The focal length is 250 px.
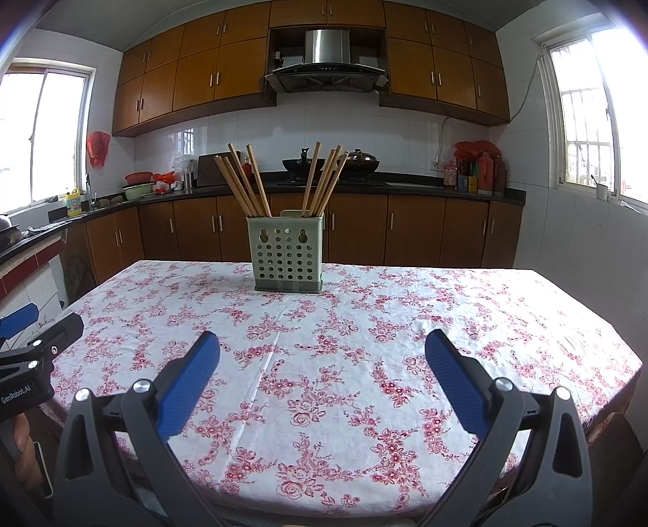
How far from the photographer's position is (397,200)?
5.022ft

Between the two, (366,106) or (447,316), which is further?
(366,106)

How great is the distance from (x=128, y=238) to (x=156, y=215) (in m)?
0.294

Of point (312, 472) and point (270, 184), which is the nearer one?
point (312, 472)

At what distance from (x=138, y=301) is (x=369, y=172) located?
1662mm

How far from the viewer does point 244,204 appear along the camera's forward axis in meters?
0.400

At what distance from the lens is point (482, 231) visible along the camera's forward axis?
1.565m

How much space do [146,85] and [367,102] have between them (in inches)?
80.40

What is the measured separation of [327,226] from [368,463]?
4.935 feet

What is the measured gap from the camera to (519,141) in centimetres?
138.3

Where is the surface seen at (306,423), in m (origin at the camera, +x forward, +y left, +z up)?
(0.205, 0.016, -0.153)

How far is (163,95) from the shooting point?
1.423 m

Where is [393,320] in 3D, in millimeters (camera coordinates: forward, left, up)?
(379, -112, -88)

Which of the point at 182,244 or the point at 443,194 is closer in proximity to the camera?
the point at 443,194

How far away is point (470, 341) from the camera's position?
1.019 feet

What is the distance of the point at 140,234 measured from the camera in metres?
1.636

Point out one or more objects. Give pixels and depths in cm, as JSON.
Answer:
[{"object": "pale green perforated utensil holder", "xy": [288, 256], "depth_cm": 44.2}, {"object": "floral cloth", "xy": [344, 324], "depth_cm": 36.9}]

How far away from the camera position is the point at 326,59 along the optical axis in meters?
1.409
